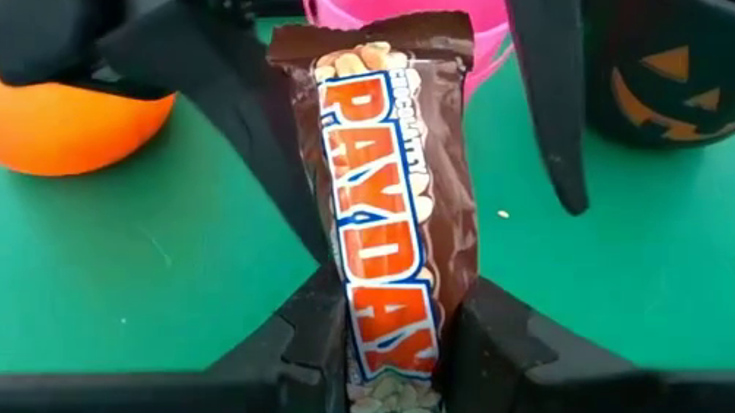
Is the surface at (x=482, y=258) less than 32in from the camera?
yes
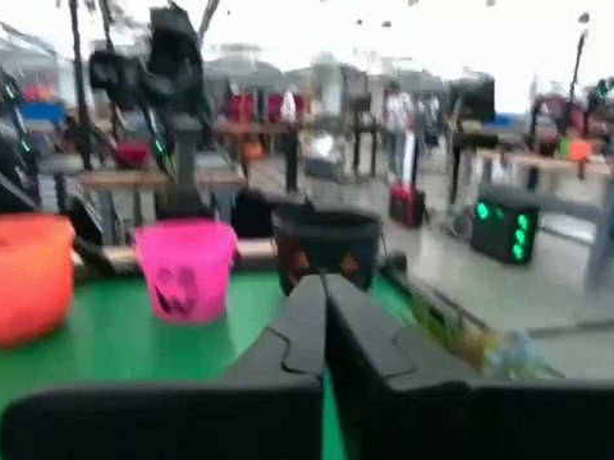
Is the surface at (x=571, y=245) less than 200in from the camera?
yes
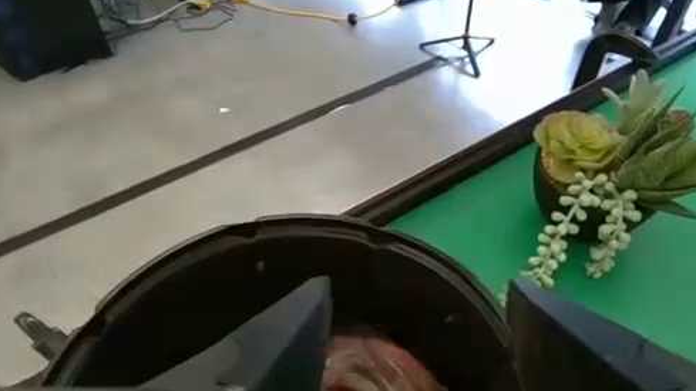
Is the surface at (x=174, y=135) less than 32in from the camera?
no
